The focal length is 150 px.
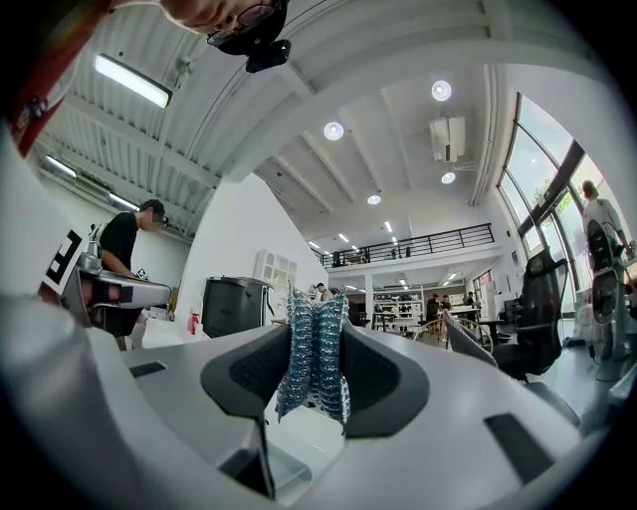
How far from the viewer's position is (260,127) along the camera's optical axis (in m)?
1.282

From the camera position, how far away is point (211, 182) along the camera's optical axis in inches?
72.59

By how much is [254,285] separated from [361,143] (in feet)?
15.052

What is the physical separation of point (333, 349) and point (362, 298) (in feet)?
20.171

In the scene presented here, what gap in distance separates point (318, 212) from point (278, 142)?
5645 mm

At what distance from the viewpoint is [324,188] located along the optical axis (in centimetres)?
551.2

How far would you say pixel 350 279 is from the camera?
584.0 cm

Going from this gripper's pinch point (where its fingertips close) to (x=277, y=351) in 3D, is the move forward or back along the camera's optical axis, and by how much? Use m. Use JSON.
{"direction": "back", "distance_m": 0.030}

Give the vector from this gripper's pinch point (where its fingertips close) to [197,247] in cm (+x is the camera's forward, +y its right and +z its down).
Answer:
(130.3, -134.1, -13.6)

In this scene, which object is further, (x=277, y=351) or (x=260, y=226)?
(x=260, y=226)

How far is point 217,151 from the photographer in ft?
5.064

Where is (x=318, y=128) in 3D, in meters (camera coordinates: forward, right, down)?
(3.388, -0.023, -3.420)

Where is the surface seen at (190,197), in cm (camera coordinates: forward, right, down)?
(238.8, -258.7, -115.6)

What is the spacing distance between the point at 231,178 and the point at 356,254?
201.60 inches

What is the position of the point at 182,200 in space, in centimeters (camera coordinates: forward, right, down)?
(245.4, -290.0, -115.6)

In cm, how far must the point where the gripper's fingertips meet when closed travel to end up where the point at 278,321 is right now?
142.8

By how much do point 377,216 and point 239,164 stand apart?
5.044 metres

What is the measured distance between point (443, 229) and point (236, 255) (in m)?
5.892

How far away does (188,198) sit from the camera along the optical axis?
7.901 ft

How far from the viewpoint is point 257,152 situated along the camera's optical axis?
1391mm

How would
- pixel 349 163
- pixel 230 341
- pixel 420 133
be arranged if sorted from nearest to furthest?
pixel 230 341
pixel 420 133
pixel 349 163

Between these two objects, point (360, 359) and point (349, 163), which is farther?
point (349, 163)

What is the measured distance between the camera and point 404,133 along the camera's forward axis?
3.095 m

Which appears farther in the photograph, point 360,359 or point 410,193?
point 410,193

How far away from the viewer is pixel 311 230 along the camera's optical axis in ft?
22.948

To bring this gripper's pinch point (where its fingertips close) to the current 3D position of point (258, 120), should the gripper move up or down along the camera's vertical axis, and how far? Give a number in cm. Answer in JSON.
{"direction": "up", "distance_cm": 149.9}

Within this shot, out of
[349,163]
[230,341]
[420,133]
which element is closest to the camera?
[230,341]
